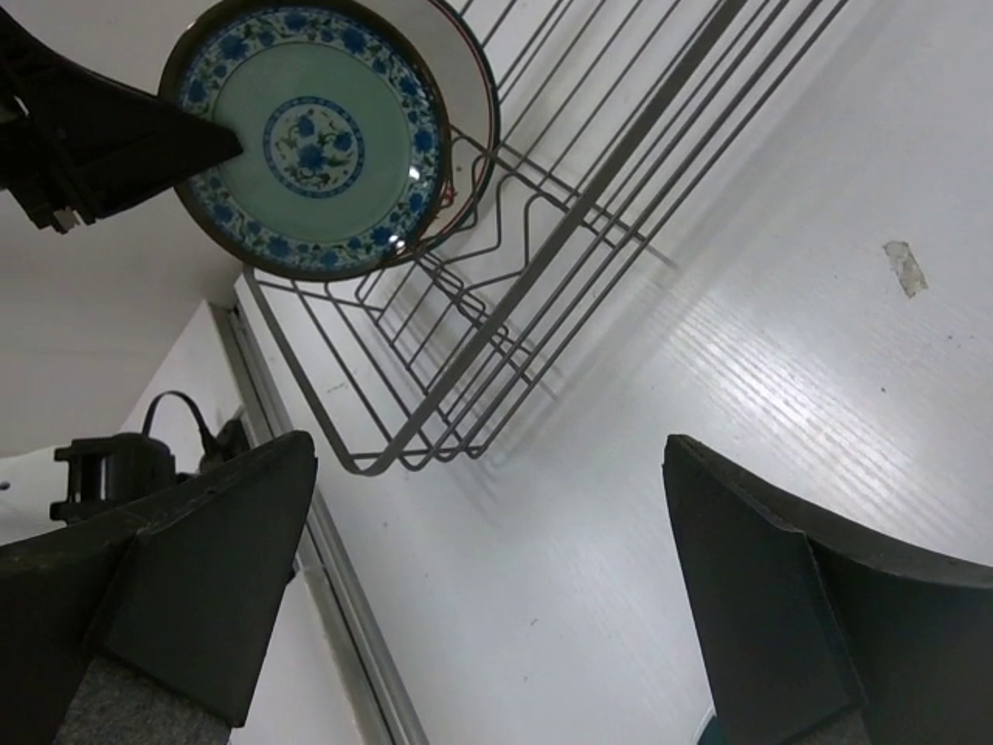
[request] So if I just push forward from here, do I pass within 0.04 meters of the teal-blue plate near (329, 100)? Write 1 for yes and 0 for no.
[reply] 0
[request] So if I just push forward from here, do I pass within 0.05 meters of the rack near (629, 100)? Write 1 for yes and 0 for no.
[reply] 0
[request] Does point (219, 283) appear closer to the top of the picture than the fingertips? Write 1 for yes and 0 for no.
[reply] 1.
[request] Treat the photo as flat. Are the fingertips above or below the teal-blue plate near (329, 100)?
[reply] The fingertips appear below the teal-blue plate near (329, 100) in the photo.
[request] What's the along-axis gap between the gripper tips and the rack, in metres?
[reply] About 0.329 meters along the axis.
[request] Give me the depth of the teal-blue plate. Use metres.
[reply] Depth: 0.324 meters.
